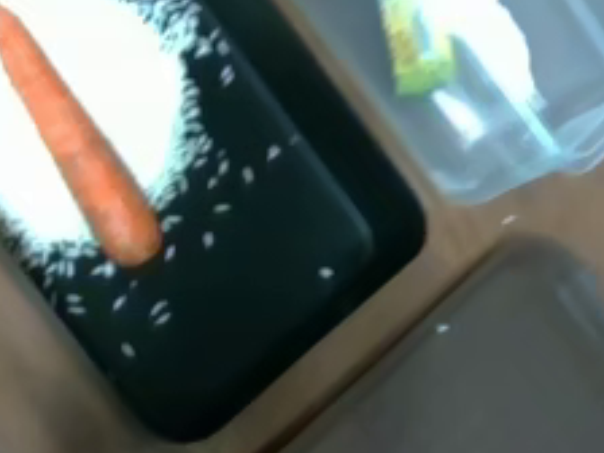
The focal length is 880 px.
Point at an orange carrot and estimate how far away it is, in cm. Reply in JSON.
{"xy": [111, 203], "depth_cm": 38.6}
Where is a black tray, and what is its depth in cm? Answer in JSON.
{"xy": [316, 230], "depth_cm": 46.2}
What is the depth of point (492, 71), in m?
0.422
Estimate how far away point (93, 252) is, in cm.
40.3
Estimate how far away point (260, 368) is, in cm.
42.6
